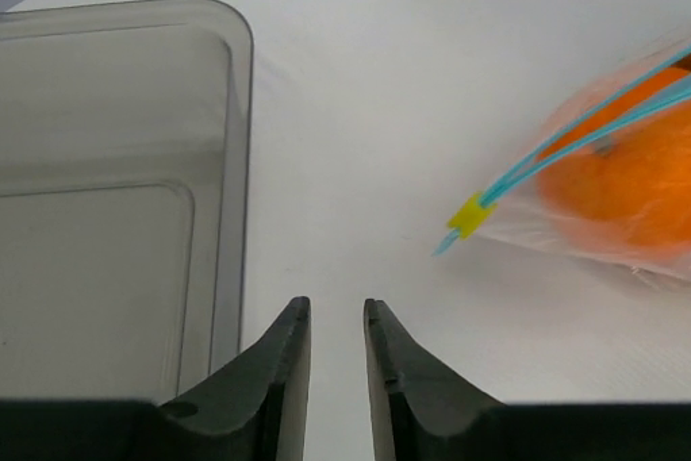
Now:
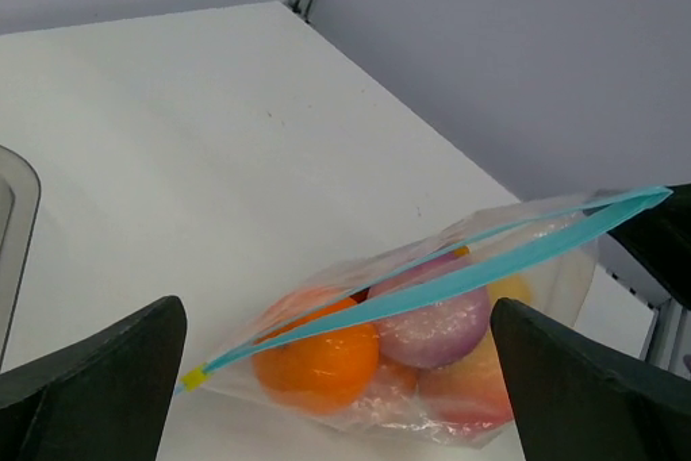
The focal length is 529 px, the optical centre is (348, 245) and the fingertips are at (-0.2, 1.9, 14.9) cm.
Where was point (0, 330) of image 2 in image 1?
[239, 195]
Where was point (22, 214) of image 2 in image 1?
[239, 67]
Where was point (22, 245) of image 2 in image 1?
[244, 101]
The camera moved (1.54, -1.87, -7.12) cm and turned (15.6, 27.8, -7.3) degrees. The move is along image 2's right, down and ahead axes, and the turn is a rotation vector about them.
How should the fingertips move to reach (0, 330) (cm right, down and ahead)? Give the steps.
In image 1: (239, 195)
Lens distortion: small
With the camera's turn undone = (239, 195) rotated by (-15.6, -27.8, 7.3) degrees = (-91, 312)
Disparity in x = -91 - 0 = -91 px
Pixels from centre = -91 - 348 = -439 px
Depth = (focal length * move right - pixels from centre * move ahead) / disparity = (529 * 1.54 - (-439) * (-7.12)) / (-91) = (814.66 - 3125.68) / (-91) = -2311.02 / (-91) = 25.4 cm
Right of the camera ≈ -16.9 cm
Down from the camera ≈ 4.2 cm
From the fingertips = (right, down, depth) - fingertips = (-16.9, 4.2, 25.4) - (-0.2, 1.9, 14.9) = (-16.7, 2.3, 10.5) cm
Between the fingers? no
